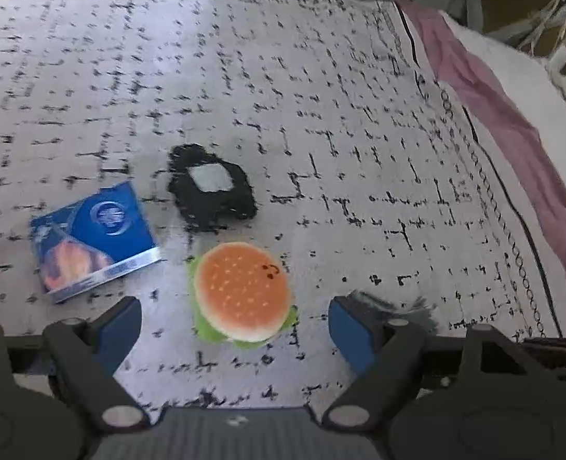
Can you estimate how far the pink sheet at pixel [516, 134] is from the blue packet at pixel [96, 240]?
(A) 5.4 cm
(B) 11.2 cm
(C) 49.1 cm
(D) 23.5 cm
(C)
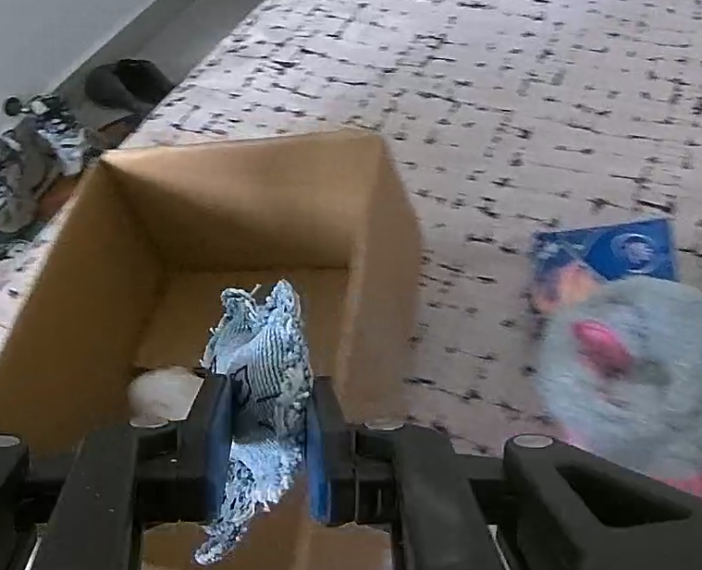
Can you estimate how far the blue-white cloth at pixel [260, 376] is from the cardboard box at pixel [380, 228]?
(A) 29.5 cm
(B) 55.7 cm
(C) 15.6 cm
(C)
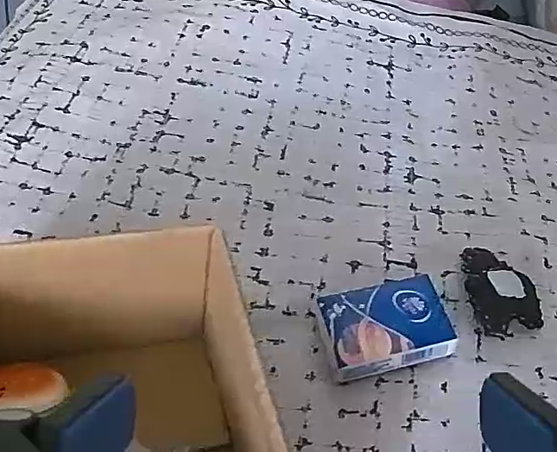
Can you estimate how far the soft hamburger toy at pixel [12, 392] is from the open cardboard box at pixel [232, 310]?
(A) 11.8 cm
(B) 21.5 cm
(A)
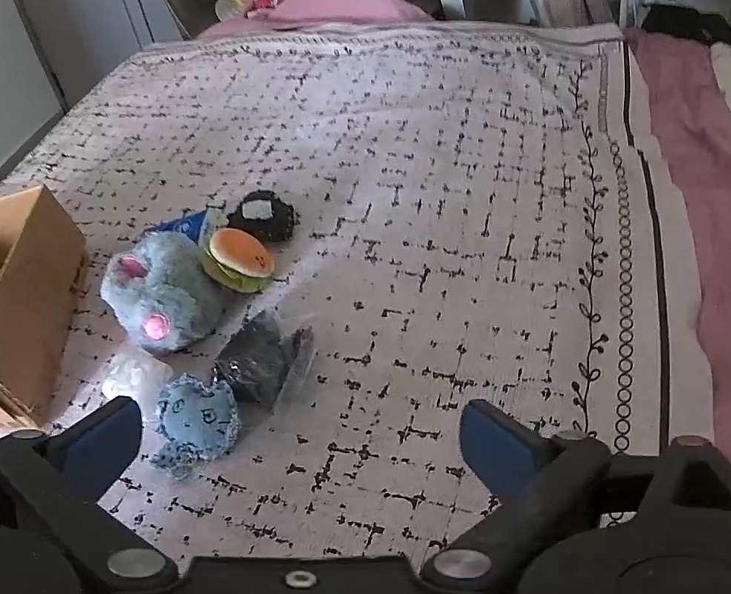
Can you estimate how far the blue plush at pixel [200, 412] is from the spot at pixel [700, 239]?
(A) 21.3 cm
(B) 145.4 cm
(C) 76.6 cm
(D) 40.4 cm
(D)
